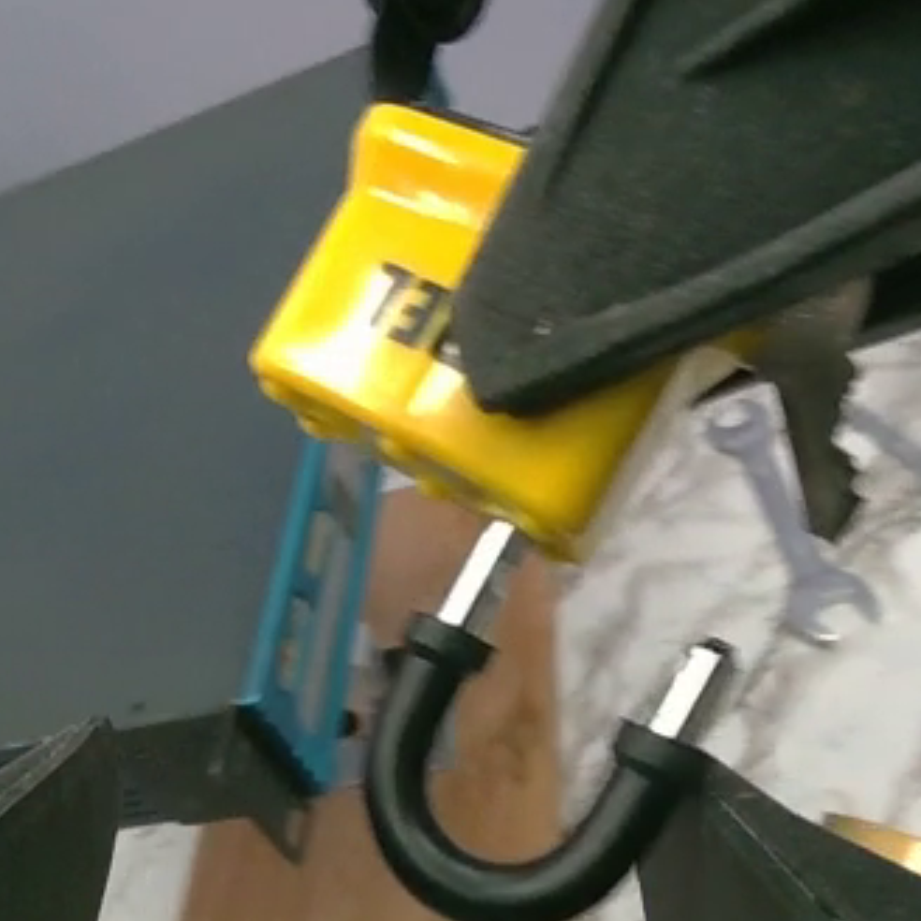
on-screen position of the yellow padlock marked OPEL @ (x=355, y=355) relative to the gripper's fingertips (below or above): Above.
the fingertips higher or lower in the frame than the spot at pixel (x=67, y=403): Lower.
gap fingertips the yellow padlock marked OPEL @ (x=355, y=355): 56 mm.
